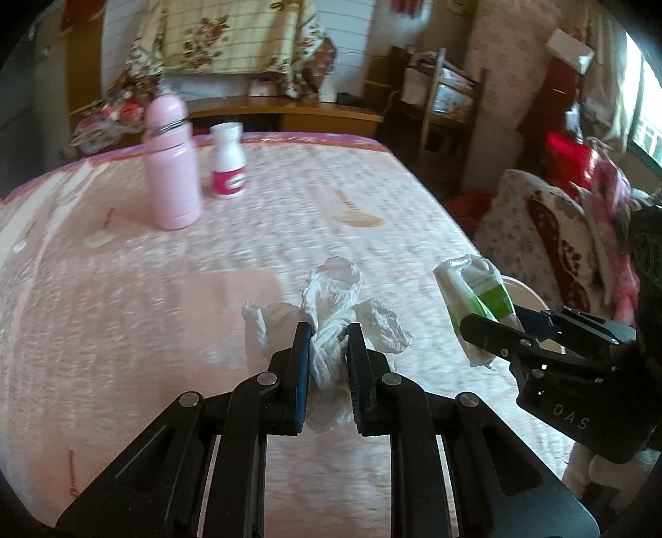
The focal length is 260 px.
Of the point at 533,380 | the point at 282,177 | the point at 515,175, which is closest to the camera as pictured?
the point at 533,380

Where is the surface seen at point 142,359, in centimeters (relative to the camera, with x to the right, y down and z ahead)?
(-16.1, 7.7, 16.9)

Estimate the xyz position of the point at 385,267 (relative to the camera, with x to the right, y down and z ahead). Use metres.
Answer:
(0.067, -0.003, 0.293)

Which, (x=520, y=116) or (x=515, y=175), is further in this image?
(x=520, y=116)

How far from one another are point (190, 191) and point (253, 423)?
0.965 feet

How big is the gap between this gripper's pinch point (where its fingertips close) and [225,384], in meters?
0.105

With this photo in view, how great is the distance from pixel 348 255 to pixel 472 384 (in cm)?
19.7

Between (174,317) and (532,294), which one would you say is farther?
(532,294)

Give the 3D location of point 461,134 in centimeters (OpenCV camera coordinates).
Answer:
(79.9, -81.6, 122.2)

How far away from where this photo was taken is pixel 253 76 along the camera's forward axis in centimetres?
114.6

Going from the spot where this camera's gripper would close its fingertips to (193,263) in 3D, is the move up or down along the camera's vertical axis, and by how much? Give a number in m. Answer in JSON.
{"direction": "up", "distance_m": 0.042}

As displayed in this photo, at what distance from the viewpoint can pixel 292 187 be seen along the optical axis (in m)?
0.394

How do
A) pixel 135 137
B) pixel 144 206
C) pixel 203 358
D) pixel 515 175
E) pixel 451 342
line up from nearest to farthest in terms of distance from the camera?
pixel 203 358, pixel 451 342, pixel 144 206, pixel 515 175, pixel 135 137

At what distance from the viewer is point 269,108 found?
3.628ft

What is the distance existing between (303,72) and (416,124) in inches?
26.98

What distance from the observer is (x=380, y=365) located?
8.6 centimetres

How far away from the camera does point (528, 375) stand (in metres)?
0.079

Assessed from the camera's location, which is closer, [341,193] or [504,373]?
[504,373]

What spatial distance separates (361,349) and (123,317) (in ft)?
0.775

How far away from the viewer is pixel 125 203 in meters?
0.316

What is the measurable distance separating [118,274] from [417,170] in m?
1.391

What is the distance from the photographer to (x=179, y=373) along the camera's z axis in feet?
0.557

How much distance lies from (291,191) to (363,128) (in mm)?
1133

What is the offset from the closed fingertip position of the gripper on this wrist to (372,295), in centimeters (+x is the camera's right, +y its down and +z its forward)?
(4.6, -0.9, 13.0)

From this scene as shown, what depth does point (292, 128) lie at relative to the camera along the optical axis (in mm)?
1196

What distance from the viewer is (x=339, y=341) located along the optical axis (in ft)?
0.375

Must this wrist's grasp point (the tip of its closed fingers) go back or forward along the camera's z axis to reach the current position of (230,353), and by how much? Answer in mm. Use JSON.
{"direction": "forward", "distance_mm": 62}
